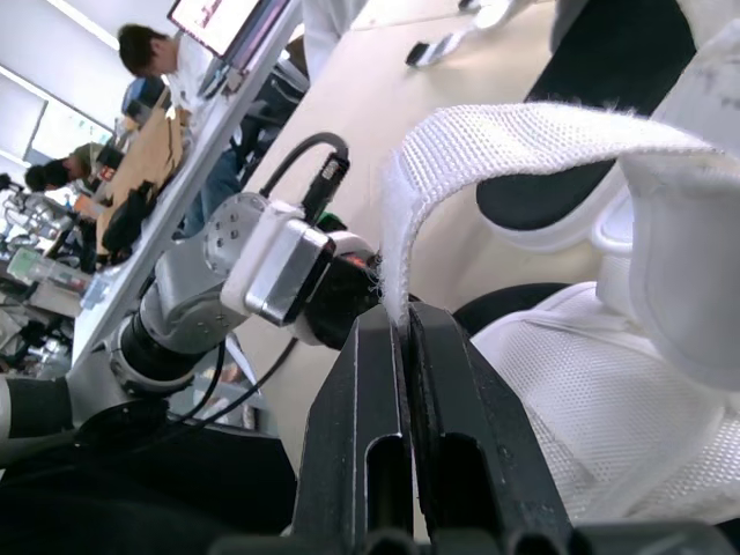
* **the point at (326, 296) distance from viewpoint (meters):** 0.228
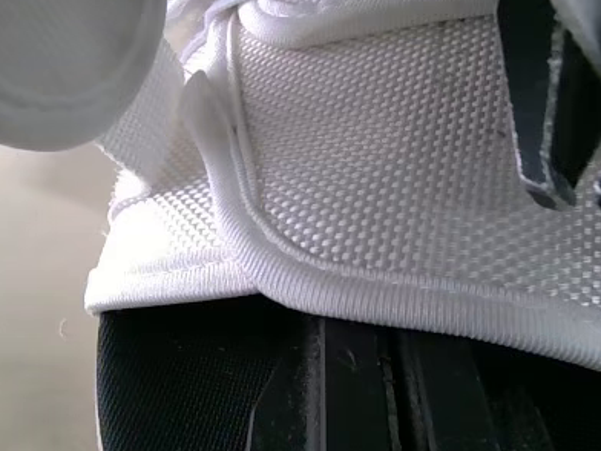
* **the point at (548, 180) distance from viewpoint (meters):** 0.071
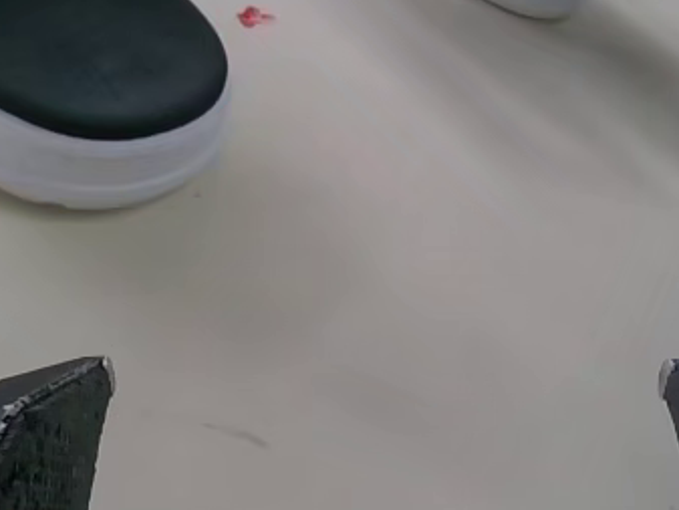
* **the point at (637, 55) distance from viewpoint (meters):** 0.340
